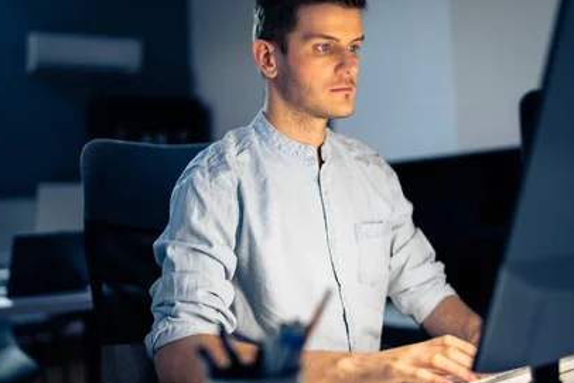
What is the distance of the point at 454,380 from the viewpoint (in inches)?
40.6

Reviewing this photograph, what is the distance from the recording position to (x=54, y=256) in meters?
2.81

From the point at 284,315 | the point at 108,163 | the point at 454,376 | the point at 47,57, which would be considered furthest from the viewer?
the point at 47,57

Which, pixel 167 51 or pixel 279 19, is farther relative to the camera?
pixel 167 51

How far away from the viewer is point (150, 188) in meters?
1.70

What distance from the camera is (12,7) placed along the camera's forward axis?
252 inches

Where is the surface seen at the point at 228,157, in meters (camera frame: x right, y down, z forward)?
(-0.11, -0.06, 1.48)

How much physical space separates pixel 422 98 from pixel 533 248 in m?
3.26

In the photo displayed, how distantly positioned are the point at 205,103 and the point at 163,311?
230 inches

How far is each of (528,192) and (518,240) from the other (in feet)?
0.14

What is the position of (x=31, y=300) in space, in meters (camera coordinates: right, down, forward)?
(-0.82, 0.35, 2.61)

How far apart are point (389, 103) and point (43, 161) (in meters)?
3.45

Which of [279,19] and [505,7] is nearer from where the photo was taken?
[279,19]

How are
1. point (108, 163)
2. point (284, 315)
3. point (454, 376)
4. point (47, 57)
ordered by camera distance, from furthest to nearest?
point (47, 57)
point (108, 163)
point (284, 315)
point (454, 376)

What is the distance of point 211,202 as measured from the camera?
1393 millimetres

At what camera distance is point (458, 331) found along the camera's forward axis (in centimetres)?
147

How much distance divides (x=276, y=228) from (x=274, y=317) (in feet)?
0.53

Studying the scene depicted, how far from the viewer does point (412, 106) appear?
3.96 metres

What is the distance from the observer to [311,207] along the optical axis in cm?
151

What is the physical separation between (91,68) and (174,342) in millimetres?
5561

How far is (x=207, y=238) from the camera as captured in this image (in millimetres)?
1326

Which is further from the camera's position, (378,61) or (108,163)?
(378,61)

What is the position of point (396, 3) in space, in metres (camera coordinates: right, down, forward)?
(0.56, -0.95, 4.03)
